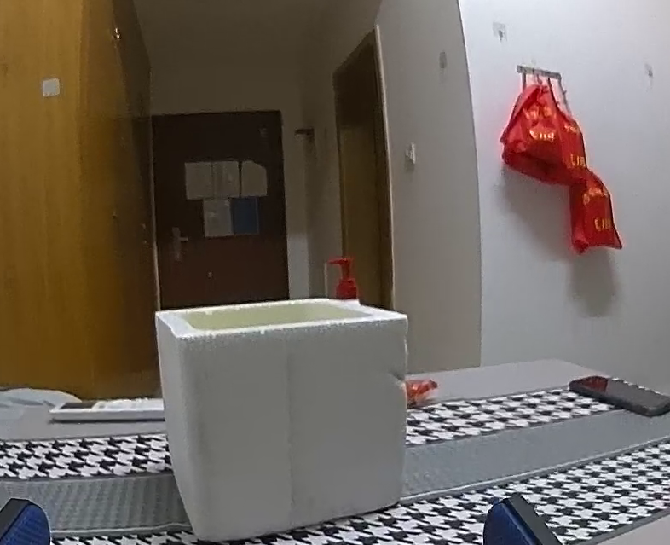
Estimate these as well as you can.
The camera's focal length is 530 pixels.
1. How far off is the spot at pixel 367,53 from whoever took this picture?
[A] 1.6m [B] 2.6m [C] 1.0m [D] 0.6m
B
2. Please compare the spot at pixel 85,375 and the spot at pixel 244,392 and say which is nearer to the camera.
[A] the spot at pixel 85,375 [B] the spot at pixel 244,392
B
3. Depth reading at the spot at pixel 66,253?
[A] 0.7m [B] 1.5m
B
4. Is the spot at pixel 556,541 more in the foreground than the spot at pixel 626,447?
[A] No [B] Yes
B
5. depth of the spot at pixel 107,4
[A] 3.4m [B] 1.9m [C] 1.1m
B
6. How far is the spot at pixel 556,541 from the spot at pixel 107,4?
[A] 2.4m [B] 1.3m
A
7. Tell me the distance between the spot at pixel 244,392 and the spot at pixel 367,53.
[A] 2.6m [B] 11.7m [C] 5.5m
A
